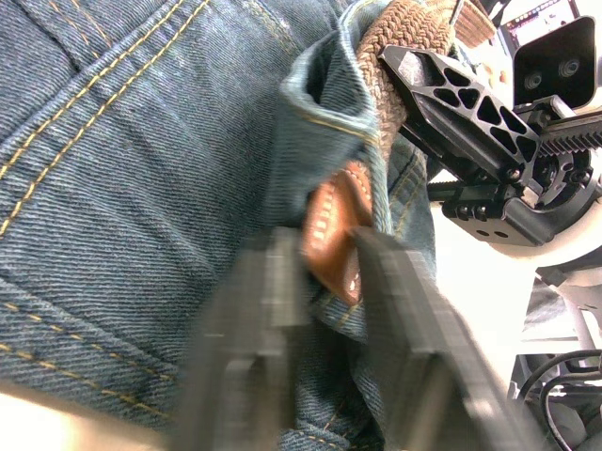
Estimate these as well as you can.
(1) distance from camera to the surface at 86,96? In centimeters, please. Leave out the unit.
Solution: 8.9
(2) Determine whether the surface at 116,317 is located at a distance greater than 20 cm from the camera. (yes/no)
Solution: No
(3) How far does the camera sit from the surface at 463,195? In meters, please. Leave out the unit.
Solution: 0.154
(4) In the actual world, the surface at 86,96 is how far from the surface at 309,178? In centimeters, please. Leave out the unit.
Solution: 6.1
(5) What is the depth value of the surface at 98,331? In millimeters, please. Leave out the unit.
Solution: 77
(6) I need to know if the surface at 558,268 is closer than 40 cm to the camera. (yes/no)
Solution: Yes
